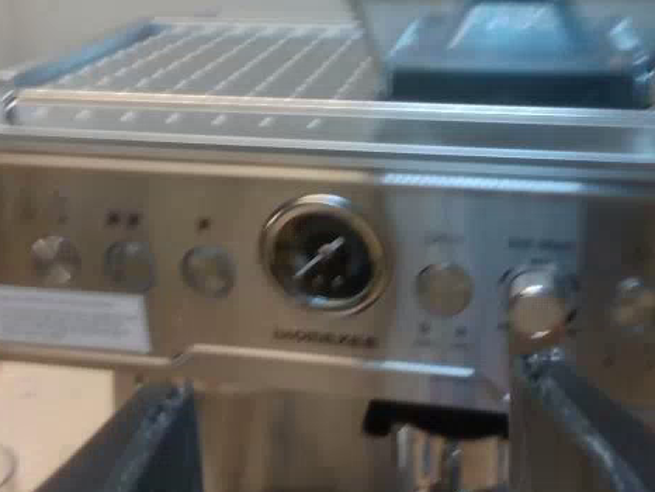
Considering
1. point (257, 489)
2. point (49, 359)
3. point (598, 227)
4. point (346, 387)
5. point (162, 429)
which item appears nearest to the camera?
point (162, 429)

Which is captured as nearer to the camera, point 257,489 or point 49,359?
point 49,359

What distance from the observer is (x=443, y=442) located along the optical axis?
0.37m

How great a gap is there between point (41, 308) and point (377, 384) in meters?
0.13

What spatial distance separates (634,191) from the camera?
10.48 inches

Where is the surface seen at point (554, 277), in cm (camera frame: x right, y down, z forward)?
(7.5, 1.0, 28.3)

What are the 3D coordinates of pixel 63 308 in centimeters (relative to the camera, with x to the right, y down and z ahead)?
(-10.1, 2.4, 33.2)

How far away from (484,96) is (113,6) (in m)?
0.92

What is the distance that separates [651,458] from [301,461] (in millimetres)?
406

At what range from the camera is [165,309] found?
1.059ft

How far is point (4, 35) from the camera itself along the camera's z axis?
1177 millimetres

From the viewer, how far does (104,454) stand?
0.10 metres

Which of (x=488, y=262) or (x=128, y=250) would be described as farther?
(x=128, y=250)

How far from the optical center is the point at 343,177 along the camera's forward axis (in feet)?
0.94

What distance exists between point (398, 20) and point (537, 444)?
26.2 cm

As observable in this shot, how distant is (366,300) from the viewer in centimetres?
30.2

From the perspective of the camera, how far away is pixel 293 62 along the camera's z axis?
427 millimetres

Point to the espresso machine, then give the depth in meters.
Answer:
(329, 248), 0.297 meters
